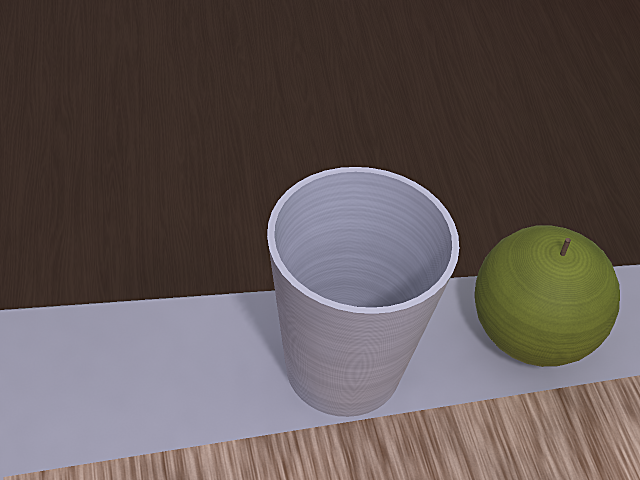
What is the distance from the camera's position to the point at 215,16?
201.7 centimetres

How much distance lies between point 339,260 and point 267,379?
0.068 meters

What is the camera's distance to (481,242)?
1680 mm

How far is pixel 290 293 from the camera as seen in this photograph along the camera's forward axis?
41.8 centimetres

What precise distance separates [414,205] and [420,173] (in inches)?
52.30

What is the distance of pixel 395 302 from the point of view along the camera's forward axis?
494 mm

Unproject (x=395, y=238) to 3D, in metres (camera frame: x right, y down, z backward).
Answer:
(0.035, -0.001, -0.474)

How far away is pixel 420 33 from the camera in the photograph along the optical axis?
2027 millimetres

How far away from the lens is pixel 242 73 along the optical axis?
191.2 cm

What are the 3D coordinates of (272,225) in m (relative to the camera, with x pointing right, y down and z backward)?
(-0.020, -0.006, -0.430)

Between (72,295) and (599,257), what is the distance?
1.186 meters

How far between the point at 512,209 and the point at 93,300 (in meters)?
0.710

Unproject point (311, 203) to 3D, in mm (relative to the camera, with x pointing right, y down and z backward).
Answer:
(-4, -16, -457)

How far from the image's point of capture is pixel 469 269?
5.382 ft

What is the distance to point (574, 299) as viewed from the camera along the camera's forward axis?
1.538 ft

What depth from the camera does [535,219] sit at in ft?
5.648

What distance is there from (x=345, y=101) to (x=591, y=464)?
1450 millimetres

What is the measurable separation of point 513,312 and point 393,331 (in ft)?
0.267
